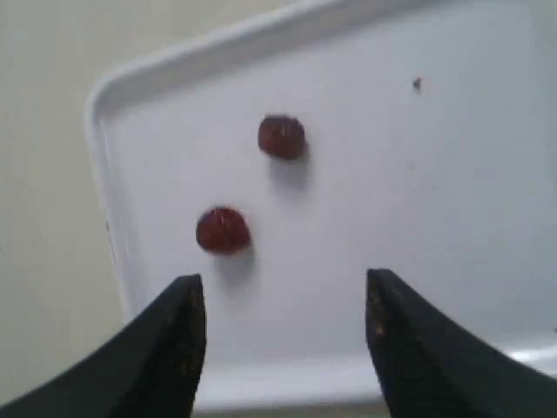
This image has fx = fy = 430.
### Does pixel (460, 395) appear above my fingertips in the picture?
no

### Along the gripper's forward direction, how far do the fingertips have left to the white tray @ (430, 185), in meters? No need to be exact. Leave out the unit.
0.10

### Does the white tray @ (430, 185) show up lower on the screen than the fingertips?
no

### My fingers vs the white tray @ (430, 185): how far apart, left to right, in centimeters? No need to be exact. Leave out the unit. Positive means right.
7

